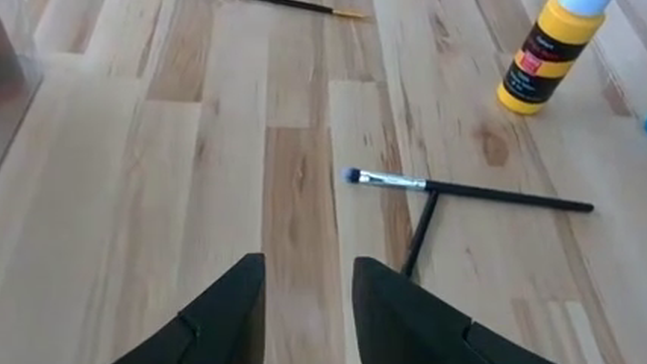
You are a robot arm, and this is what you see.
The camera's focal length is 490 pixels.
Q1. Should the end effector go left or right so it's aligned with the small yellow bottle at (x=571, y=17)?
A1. right

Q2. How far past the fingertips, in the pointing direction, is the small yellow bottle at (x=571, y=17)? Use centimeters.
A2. 21.1 cm

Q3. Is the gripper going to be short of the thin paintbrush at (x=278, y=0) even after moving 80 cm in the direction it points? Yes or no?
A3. no

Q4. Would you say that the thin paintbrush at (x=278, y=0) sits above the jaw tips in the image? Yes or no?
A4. yes

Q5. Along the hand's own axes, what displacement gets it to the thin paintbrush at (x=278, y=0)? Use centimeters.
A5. 0.5 cm to the left, then 7.3 cm up, then 34.0 cm forward

